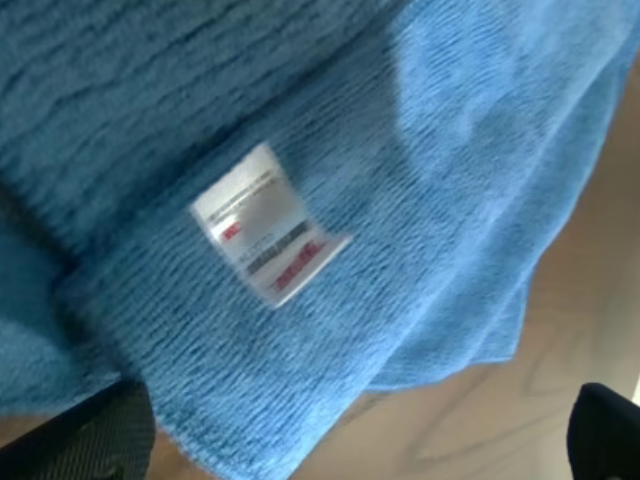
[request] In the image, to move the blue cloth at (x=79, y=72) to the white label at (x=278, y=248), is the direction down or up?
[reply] down
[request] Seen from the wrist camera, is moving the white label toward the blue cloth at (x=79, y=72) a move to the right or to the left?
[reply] left
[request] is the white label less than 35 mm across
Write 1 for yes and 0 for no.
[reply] 1
